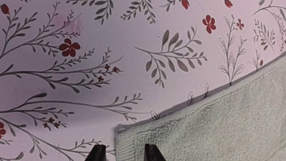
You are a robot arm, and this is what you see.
> For the next grasp on the towel at x=224, y=137, shift left or shift right?
A: right
B: left
A
> In the direction the gripper is pointing, how far off is the towel at x=224, y=137?
A: 3 centimetres
B: 5 centimetres
C: 2 centimetres
B
